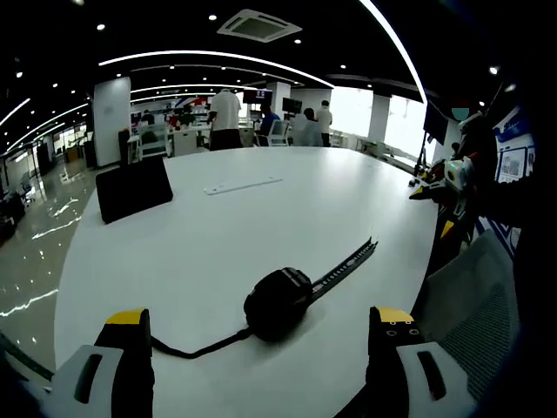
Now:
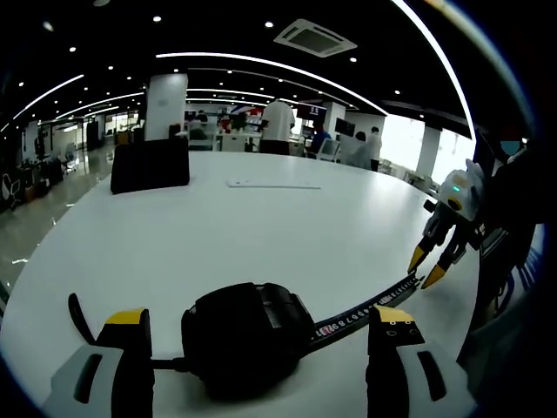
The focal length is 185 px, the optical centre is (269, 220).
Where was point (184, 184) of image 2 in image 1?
[168, 200]
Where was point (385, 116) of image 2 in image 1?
[332, 88]
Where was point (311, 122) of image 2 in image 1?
[258, 105]
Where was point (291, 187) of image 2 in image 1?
[258, 184]
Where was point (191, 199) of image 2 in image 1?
[179, 214]
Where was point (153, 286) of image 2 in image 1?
[194, 294]
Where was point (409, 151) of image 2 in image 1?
[359, 120]
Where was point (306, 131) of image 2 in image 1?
[254, 115]
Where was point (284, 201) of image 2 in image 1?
[257, 199]
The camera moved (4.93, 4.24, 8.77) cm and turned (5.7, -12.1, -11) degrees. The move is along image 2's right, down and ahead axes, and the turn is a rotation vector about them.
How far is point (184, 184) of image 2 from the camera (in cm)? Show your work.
In image 1: (168, 200)
Lens distortion: too large to triangulate
Depth by eye ≈ 44.4 cm
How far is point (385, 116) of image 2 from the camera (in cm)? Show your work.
In image 1: (332, 88)
Lens distortion: too large to triangulate
Depth by eye ≈ 434.2 cm
